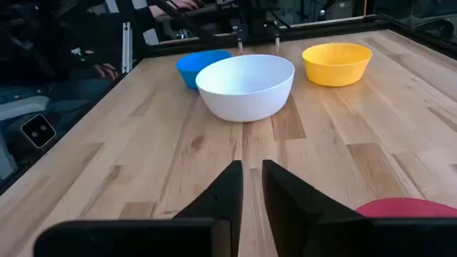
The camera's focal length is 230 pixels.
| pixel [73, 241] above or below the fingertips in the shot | Below |
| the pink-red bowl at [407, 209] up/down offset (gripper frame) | 2.3 in down |
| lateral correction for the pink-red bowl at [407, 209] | Right |
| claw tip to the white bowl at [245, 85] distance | 13.4 in |
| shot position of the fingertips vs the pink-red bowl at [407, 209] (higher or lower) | Higher |
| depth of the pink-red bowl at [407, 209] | 6.5 in |
